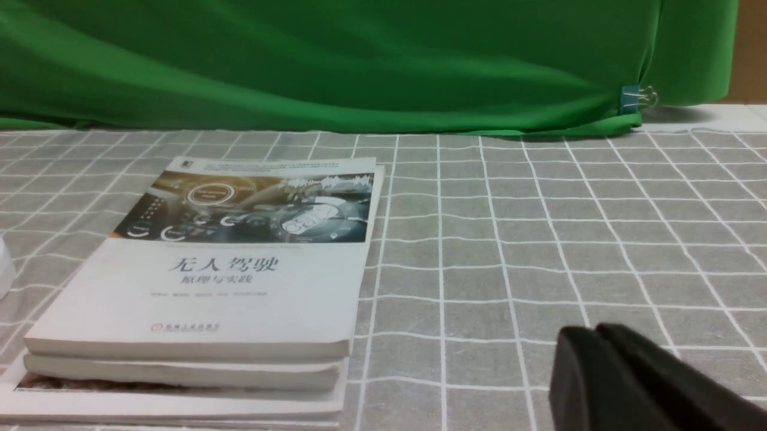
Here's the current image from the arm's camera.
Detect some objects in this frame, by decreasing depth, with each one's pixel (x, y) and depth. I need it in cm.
- green cloth: [510, 67]; 64.2 cm
- white plastic object: [7, 269]; 42.3 cm
- white book: [217, 260]; 38.5 cm
- white book: [25, 396]; 32.5 cm
- white book: [318, 375]; 31.5 cm

